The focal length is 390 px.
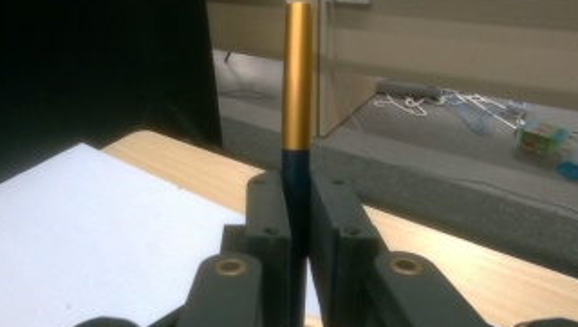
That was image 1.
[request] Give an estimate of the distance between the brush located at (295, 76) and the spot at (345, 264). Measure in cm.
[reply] Estimated: 4 cm.
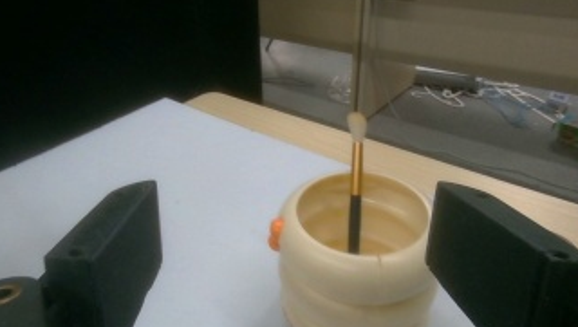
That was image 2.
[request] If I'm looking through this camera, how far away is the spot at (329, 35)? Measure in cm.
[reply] About 172 cm from the camera.
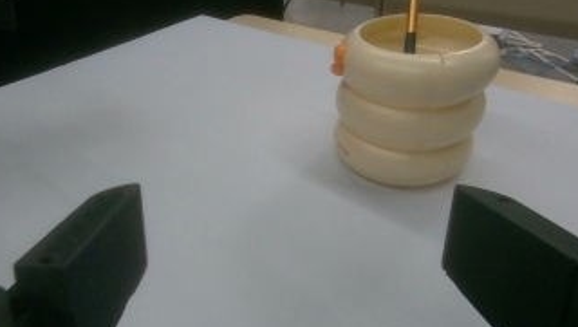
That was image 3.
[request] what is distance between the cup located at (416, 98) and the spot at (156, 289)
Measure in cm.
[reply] That's roughly 20 cm.
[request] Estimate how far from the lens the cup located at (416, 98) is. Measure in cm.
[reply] It's about 25 cm away.
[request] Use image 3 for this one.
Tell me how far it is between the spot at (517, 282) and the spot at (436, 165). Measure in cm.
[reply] roughly 21 cm
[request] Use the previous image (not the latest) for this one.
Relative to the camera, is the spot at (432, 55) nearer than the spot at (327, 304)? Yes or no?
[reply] no
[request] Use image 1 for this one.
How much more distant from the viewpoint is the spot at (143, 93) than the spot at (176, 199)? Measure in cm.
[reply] It's 72 cm deeper.
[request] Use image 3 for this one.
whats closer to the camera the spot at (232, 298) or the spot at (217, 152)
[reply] Looks like the spot at (232, 298).
